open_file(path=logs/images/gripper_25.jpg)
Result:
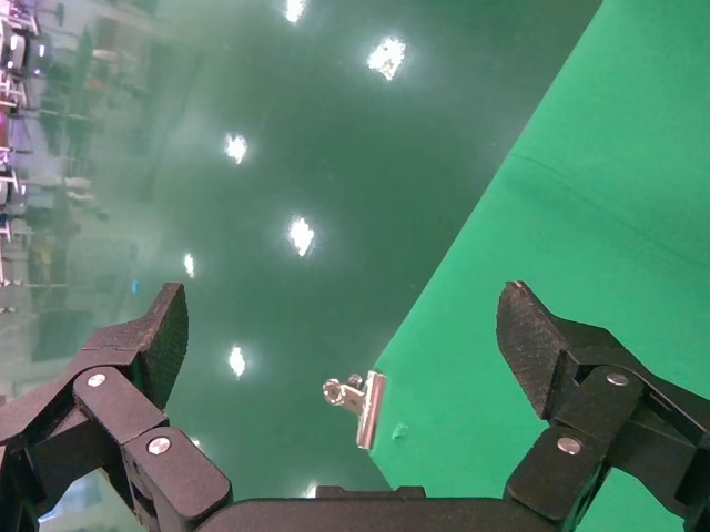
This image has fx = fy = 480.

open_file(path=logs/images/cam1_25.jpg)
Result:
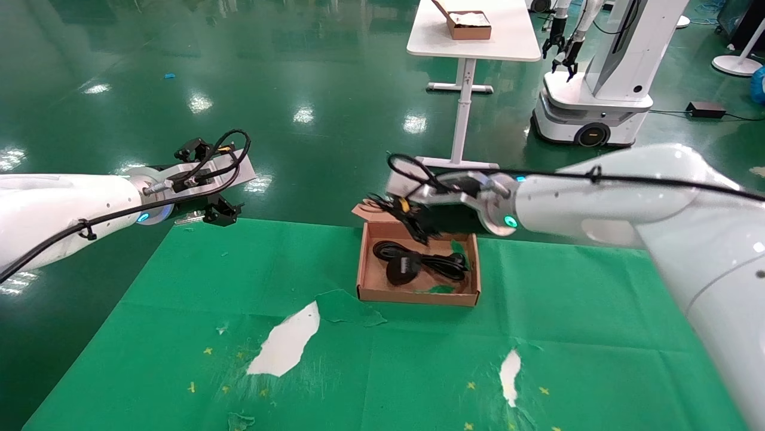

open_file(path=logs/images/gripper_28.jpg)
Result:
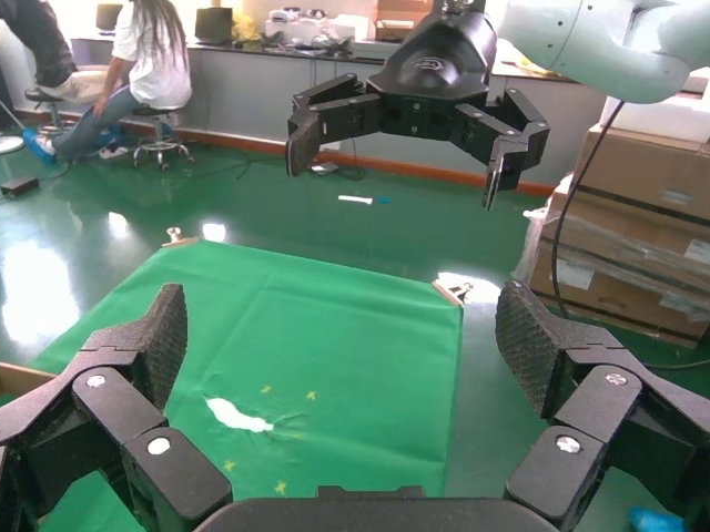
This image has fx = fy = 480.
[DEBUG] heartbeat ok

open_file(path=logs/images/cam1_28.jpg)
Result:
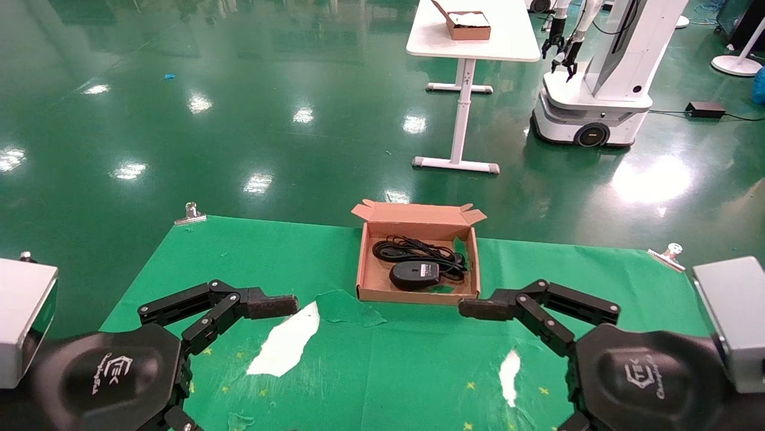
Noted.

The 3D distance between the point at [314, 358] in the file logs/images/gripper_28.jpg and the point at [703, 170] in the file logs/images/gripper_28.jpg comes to 66.9cm.
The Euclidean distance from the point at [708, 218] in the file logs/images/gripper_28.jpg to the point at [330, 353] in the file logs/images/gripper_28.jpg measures 64.6cm.
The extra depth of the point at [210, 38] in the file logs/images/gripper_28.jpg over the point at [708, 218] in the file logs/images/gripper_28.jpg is 110.2cm.
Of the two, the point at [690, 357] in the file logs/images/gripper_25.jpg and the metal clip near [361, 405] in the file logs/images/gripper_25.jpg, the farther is the metal clip near [361, 405] in the file logs/images/gripper_25.jpg.
